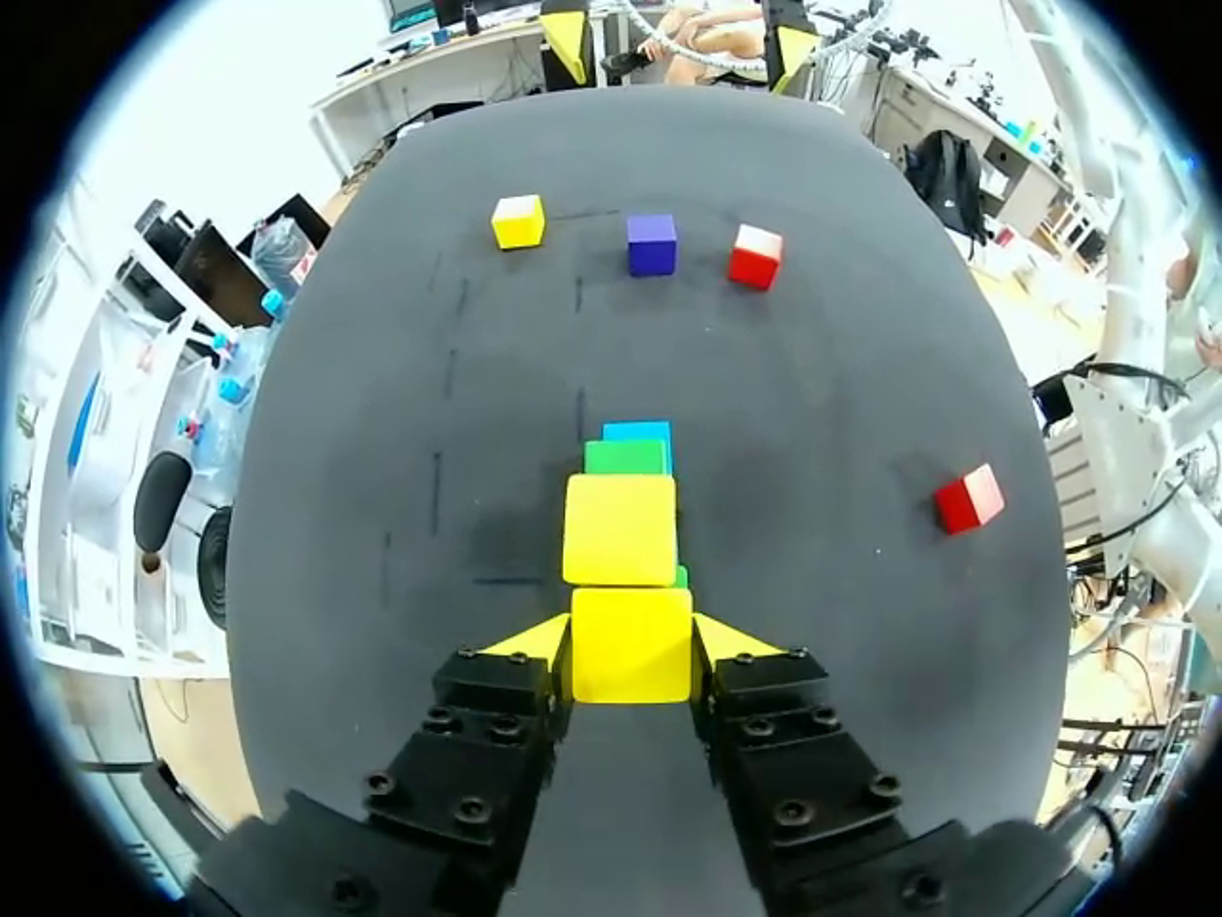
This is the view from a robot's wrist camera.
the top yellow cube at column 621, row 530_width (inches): 1.2
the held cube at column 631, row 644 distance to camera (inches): 3.9
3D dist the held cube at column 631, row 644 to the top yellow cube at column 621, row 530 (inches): 1.2
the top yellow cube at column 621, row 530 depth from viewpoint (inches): 4.2
